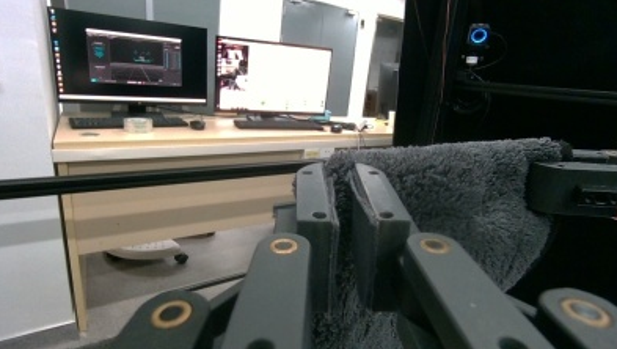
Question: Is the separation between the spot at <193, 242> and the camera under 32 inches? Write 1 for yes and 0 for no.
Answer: 0

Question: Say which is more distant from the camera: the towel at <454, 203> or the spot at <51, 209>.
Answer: The spot at <51, 209>

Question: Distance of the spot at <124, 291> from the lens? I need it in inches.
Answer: 57.9 inches

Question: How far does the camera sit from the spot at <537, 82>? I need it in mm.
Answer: 1251 millimeters

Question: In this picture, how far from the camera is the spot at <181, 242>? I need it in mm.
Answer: 1918 millimeters

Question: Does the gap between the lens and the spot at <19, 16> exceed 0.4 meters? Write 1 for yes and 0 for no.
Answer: 1

